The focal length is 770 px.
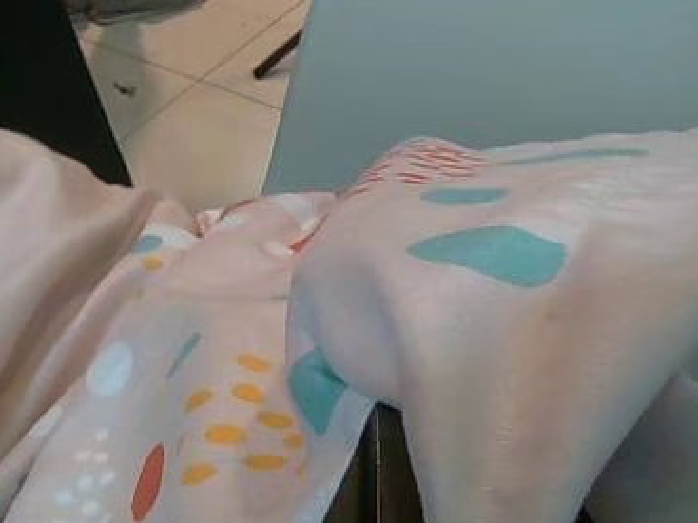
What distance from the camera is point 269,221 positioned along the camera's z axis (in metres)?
0.284

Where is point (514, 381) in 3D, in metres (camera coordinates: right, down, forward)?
(0.015, 0.011, 0.072)

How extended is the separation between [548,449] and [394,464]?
0.014 metres

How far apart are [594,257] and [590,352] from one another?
0.060 ft

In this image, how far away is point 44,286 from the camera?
240 millimetres

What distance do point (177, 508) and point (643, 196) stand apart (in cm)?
8.8

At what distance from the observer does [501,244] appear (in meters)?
0.092

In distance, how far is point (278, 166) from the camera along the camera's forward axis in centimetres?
48.3

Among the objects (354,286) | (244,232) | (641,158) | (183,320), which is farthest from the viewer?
(244,232)

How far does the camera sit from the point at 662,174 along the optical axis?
4.69 inches

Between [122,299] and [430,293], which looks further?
[122,299]

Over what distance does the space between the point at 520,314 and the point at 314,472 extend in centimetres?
4.6

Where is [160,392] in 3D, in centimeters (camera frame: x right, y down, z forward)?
(-4.3, 3.0, 17.7)

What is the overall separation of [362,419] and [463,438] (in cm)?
2.6

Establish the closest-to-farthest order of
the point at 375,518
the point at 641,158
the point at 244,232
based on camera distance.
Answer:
the point at 375,518 → the point at 641,158 → the point at 244,232

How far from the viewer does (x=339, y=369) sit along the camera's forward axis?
0.098m

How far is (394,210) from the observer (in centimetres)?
12.5

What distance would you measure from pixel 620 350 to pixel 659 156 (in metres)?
0.069

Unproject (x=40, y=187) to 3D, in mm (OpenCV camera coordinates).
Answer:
(-108, -26, 278)

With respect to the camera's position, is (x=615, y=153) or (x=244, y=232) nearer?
(x=615, y=153)

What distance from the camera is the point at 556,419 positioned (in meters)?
0.070

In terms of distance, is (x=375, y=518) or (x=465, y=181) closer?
(x=375, y=518)

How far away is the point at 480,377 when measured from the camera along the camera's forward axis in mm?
72
